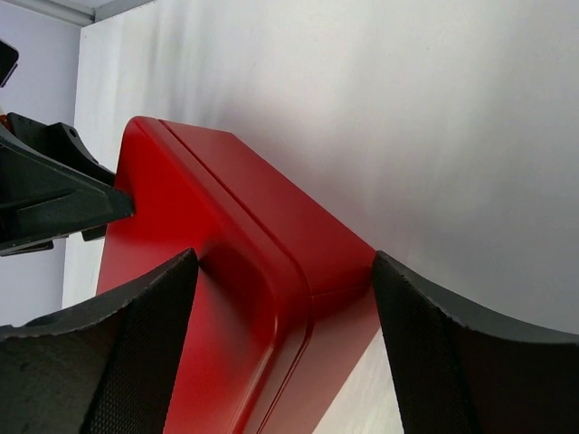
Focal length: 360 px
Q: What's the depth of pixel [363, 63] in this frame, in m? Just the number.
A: 0.170
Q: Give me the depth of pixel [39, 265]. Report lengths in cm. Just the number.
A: 69.2
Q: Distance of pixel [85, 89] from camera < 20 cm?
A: no
